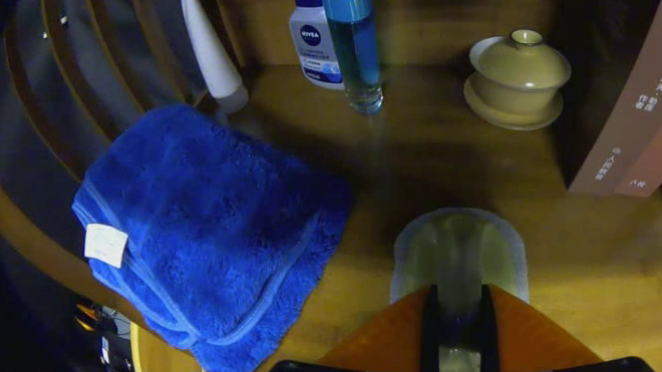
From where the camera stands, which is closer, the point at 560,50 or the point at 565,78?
the point at 565,78

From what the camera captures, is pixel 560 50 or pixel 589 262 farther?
pixel 560 50

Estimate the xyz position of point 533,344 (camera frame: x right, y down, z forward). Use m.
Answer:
(0.054, 0.058, 0.075)

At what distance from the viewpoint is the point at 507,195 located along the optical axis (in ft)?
0.667

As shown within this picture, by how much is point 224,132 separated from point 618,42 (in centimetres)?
25.1

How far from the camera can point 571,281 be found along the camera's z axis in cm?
15.5

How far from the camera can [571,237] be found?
17.0 cm

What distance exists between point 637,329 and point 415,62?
1.093 ft

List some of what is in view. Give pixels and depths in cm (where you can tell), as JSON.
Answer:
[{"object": "countertop", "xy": [615, 263], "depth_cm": 14.8}, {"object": "pale cup", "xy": [458, 249]}, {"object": "towel", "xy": [214, 233], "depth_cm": 17.9}]

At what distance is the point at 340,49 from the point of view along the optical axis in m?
0.236

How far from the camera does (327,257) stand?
0.699ft

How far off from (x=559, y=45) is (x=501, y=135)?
4.81 inches

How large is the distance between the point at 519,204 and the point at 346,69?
18.0 cm

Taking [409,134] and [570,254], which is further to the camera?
[409,134]

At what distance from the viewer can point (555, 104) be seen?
0.207 metres

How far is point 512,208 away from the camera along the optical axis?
0.646ft

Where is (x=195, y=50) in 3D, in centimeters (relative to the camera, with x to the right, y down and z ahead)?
(-14.8, -13.8, 28.0)

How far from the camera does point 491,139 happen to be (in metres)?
0.233
